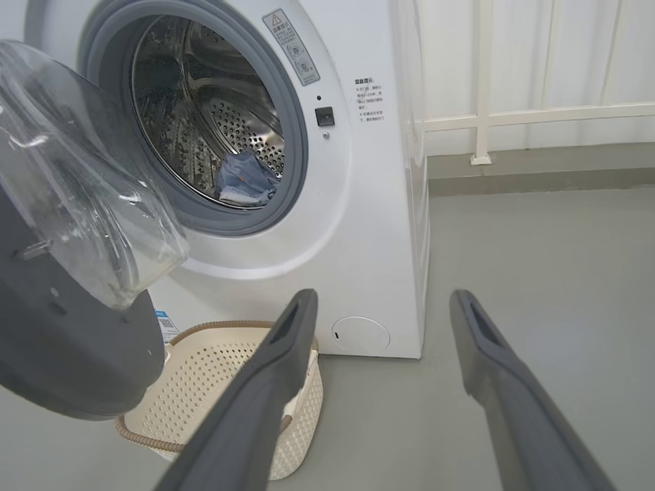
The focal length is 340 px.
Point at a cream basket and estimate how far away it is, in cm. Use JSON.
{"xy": [211, 350], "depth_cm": 60.1}
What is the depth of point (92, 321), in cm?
23.1
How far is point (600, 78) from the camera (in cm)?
100.6
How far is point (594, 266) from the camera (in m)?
0.745
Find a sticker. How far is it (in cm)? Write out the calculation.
Position in the image: (369, 89)
Endpoints: (367, 78), (371, 121)
Apparent span = sqrt((371 - 367)**2 + (121 - 78)**2) = 43 px
Real span ~ 4.4 cm
Depth = focal length * real span / apparent span = 340 * 4.4 / 43 = 34.8 cm
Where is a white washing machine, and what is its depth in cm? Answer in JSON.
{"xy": [281, 79], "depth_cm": 37.6}
